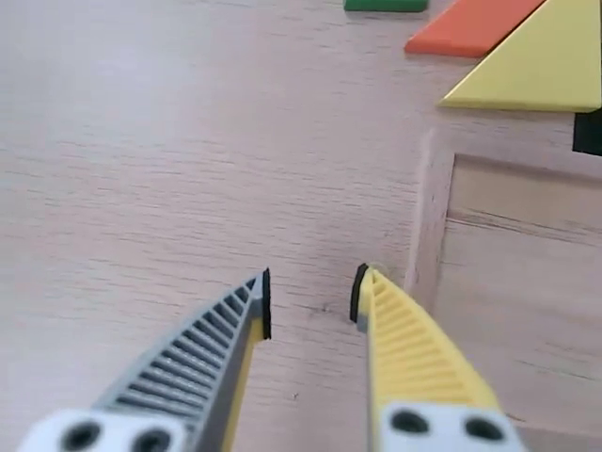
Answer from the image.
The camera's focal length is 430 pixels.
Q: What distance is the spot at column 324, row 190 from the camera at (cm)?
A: 17.4 centimetres.
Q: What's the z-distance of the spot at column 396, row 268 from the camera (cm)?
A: 17.2 centimetres.
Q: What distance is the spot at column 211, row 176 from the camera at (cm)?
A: 17.2 centimetres.
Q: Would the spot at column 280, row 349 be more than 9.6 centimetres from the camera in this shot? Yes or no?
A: Yes.
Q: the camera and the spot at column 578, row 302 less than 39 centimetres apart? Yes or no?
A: Yes.
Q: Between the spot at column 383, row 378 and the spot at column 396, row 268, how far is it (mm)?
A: 86 millimetres.
